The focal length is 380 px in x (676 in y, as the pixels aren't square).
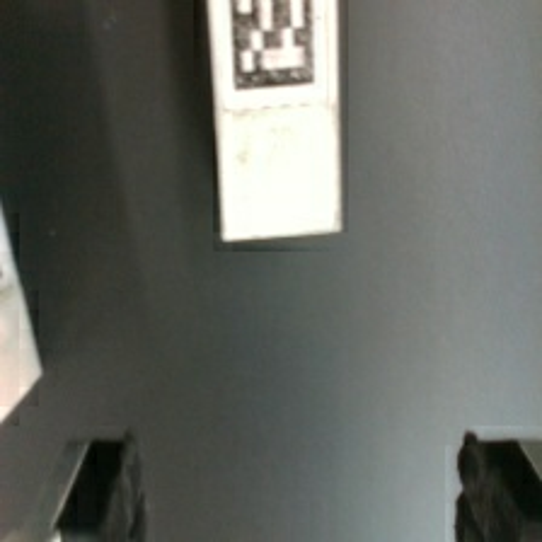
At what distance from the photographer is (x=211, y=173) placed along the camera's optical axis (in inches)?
4.95

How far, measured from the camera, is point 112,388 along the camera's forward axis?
13.1cm

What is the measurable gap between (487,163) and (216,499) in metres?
0.115

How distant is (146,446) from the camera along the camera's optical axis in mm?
134

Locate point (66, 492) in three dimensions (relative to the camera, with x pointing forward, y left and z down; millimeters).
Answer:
(70, 38, 23)

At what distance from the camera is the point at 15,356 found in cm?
11.9

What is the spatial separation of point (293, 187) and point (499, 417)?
3.88 inches

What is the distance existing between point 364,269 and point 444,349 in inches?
1.33

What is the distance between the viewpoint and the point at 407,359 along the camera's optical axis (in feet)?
0.448

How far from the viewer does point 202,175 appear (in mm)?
126

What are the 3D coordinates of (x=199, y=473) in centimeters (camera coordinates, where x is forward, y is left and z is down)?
(13.6, 2.7, 4.1)

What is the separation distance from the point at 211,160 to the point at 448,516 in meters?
0.113

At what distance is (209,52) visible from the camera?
0.121 meters

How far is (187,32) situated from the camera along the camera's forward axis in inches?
4.72

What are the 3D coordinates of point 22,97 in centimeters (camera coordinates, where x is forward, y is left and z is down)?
(12.0, 7.9, -3.0)

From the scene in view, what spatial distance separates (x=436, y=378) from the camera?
5.42 inches

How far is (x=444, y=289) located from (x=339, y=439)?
0.047 meters

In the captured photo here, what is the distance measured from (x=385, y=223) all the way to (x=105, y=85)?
9.5 cm
